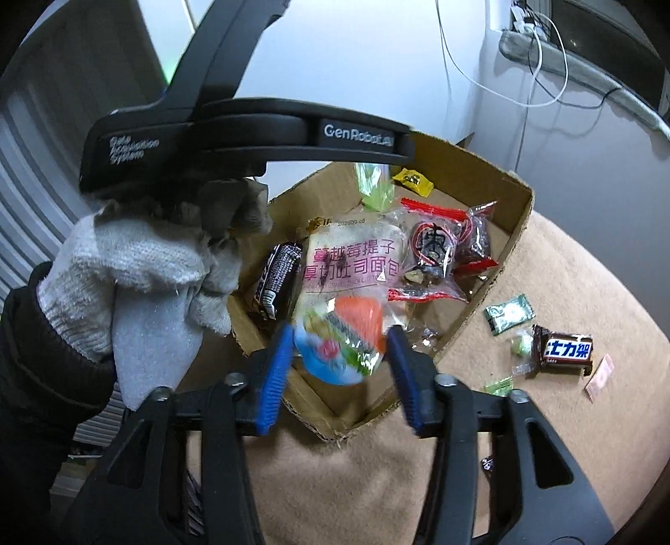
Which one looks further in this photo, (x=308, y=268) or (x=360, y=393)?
(x=308, y=268)

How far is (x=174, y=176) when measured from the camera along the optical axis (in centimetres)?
6.0

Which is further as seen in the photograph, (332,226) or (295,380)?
(332,226)

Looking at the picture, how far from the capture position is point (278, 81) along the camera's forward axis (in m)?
0.217

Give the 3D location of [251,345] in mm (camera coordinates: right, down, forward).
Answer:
(-54, 51, 154)

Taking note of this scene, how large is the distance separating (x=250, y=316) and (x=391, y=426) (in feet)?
0.475

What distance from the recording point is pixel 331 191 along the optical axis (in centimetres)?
24.6

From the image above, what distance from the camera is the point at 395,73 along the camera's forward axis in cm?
30.2

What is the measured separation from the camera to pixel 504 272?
20.8 cm

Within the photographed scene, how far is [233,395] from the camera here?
69 millimetres

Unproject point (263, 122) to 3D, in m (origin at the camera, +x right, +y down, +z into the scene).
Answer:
(-0.020, -0.040, 0.062)

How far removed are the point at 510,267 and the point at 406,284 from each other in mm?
134

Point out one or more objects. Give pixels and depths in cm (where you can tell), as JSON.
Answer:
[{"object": "pink wrapper", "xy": [601, 377]}, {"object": "blurred orange-topped pouch", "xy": [339, 340], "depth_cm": 10.9}, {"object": "yellow candy", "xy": [413, 180], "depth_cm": 27.2}, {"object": "open cardboard box", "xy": [513, 239]}, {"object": "chocolate bar", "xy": [565, 348]}, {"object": "dark bar", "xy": [278, 278], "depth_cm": 19.8}]

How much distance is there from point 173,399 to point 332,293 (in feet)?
0.416

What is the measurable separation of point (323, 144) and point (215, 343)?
0.204 meters

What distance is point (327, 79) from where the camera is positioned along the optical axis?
24.9 centimetres

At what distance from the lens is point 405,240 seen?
0.180 m

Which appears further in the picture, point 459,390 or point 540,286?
point 540,286
